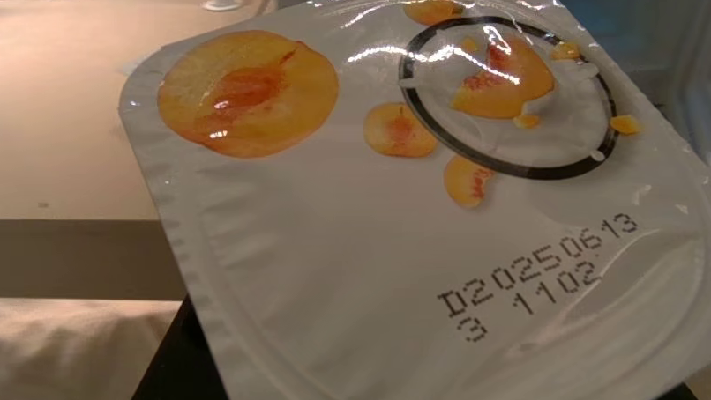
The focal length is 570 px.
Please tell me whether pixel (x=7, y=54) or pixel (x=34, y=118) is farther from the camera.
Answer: Pixel (x=7, y=54), it's more distant.
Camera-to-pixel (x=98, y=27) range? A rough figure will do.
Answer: Roughly 776 mm.
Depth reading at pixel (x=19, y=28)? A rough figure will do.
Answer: It's 778 mm away.
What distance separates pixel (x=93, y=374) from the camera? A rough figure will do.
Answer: Around 734 mm.
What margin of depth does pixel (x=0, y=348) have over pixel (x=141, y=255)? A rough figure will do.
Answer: About 280 mm.
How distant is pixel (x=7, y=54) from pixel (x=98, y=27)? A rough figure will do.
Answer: Approximately 121 mm.
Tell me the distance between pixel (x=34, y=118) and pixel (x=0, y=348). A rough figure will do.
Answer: About 363 mm, straight-line.
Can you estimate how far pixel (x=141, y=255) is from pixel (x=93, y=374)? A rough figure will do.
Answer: My estimate is 365 mm.
